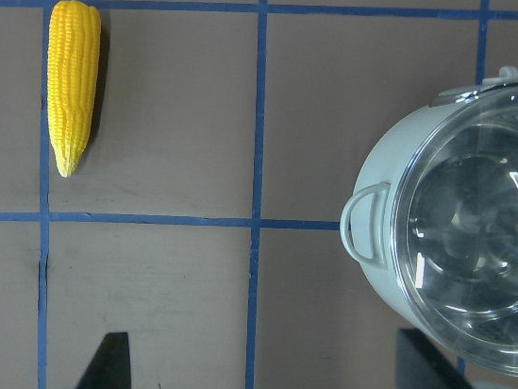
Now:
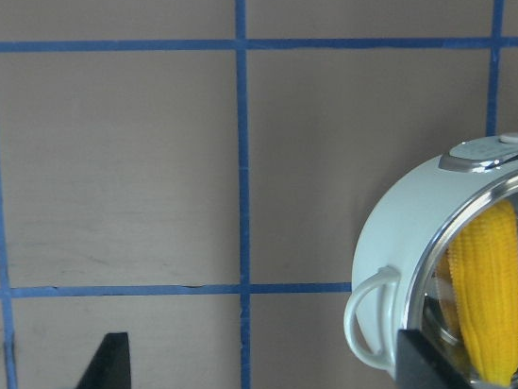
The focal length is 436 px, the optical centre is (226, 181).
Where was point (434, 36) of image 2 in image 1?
[430, 7]
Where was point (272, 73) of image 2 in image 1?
[288, 33]
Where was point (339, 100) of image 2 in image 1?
[345, 59]
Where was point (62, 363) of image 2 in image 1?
[89, 284]
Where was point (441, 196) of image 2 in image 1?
[427, 119]
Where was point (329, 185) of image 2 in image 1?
[334, 134]
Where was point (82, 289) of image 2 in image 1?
[112, 216]
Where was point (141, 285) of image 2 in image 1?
[164, 215]
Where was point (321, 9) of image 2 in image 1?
out of view
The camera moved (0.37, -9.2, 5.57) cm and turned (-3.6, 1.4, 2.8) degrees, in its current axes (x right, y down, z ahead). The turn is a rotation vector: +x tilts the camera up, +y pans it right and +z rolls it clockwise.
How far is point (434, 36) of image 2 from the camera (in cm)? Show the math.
In image 1: (430, 7)
Lens distortion: small
Without the rotation = (430, 7) rotated by (3.6, -1.4, -2.8) degrees = (413, -33)
Parallax in y = -33 − 36 = -69 px
Pixels from centre = -33 − 181 = -214 px
Depth = (focal length × move down − pixels from centre × move ahead) ÷ parallax = (436 × (-9.2) − (-214) × 5.57) ÷ (-69) = (-4011.2 − (-1191.98)) ÷ (-69) = -2819.22 ÷ (-69) = 40.9 cm
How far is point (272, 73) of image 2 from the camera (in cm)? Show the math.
In image 1: (288, 33)
Lens distortion: small
Without the rotation = (288, 33) rotated by (3.6, -1.4, -2.8) degrees = (270, 0)
Parallax in y = 0 − 73 = -73 px
Pixels from centre = 0 − 181 = -181 px
Depth = (focal length × move down − pixels from centre × move ahead) ÷ parallax = (436 × (-9.2) − (-181) × 5.57) ÷ (-73) = (-4011.2 − (-1008.17)) ÷ (-73) = -3003.03 ÷ (-73) = 41.1 cm
